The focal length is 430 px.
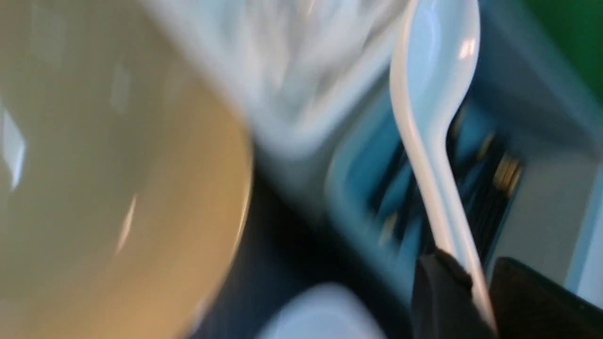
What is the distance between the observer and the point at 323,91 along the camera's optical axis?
0.950ft

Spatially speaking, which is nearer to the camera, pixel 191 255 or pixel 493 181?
pixel 191 255

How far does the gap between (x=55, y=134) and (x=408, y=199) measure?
28.3 centimetres

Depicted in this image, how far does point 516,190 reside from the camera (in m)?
0.44

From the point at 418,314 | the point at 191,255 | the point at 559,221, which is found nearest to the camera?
the point at 418,314

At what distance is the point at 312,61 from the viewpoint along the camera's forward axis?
302 mm

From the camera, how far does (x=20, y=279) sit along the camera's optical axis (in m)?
0.27

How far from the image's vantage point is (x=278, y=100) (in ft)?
0.90

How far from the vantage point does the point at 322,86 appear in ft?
0.95

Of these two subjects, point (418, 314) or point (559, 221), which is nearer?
point (418, 314)

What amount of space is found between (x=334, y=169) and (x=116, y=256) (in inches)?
6.21

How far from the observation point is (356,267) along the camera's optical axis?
0.36 metres

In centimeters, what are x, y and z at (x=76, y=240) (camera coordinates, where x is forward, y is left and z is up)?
(28.7, 15.7, -4.3)

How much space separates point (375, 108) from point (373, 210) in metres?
0.10

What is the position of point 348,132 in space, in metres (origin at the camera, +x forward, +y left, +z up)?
(0.293, -0.026, 0.031)

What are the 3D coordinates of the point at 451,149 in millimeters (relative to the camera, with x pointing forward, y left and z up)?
(425, -139, 28)

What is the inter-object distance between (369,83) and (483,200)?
0.20 metres

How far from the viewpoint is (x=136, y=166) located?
0.32m

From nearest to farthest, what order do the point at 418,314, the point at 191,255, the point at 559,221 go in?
1. the point at 418,314
2. the point at 191,255
3. the point at 559,221

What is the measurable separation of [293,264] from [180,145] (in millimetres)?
126

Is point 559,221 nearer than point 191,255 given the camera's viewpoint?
No

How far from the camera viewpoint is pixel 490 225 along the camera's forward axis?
0.42m

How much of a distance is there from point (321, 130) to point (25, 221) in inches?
7.96
